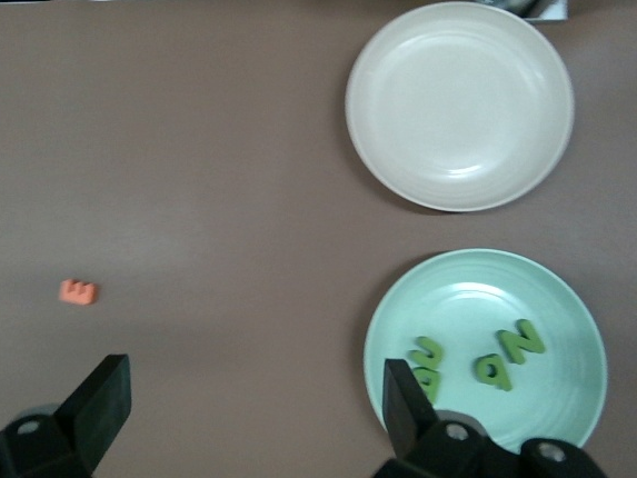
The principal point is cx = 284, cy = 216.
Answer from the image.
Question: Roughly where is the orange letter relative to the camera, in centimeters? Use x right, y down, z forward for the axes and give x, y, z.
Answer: (-20.5, 7.6, 42.7)

